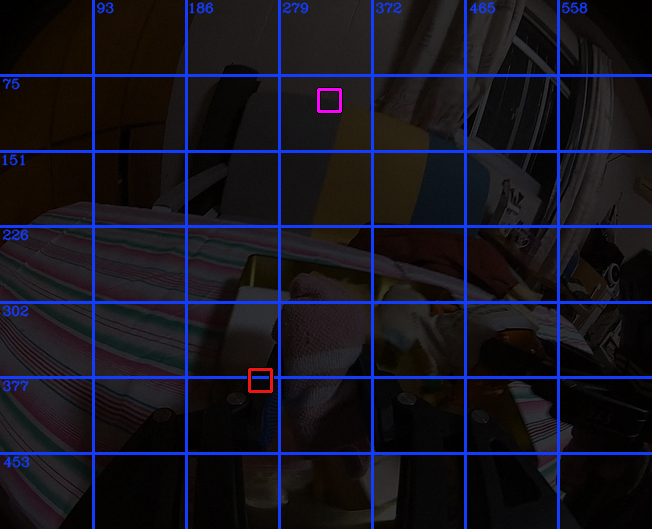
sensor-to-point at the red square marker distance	84 millimeters.
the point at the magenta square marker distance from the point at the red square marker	1019 millimeters.
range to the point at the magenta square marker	776 millimeters.
